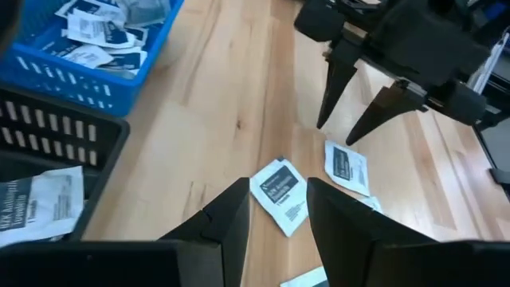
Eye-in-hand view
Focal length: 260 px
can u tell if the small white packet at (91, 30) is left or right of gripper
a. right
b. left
b. left
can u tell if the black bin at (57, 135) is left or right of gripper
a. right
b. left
b. left
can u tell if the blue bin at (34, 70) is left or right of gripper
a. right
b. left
b. left
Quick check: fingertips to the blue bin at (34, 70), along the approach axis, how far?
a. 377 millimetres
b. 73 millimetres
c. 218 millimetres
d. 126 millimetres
b. 73 millimetres
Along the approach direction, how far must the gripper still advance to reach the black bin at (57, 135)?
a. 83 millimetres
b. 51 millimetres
b. 51 millimetres
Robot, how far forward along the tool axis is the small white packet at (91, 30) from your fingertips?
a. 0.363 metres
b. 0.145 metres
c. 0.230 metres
b. 0.145 metres
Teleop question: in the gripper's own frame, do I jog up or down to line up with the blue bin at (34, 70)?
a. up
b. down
a. up
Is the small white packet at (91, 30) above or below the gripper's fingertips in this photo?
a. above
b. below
a. above
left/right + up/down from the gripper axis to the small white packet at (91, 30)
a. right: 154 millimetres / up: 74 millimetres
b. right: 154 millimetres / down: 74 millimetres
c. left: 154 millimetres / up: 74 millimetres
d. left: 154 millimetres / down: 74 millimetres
c. left: 154 millimetres / up: 74 millimetres
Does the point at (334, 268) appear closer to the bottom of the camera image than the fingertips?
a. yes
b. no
a. yes
